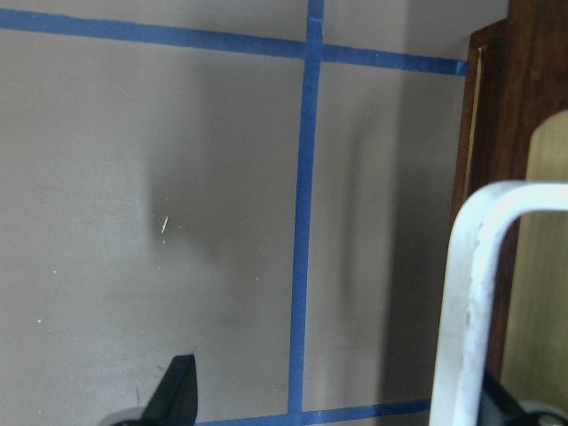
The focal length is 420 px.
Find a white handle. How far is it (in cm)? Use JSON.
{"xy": [470, 293], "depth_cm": 12.9}
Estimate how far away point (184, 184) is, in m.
0.25
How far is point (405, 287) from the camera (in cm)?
30.1
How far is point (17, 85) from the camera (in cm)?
22.0
